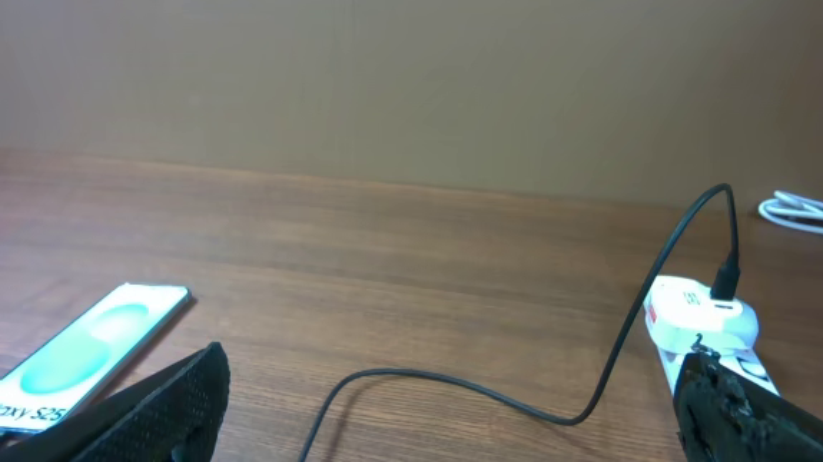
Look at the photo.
my fingertips and the phone at [52, 384], less than 21 cm apart? True or false?
false

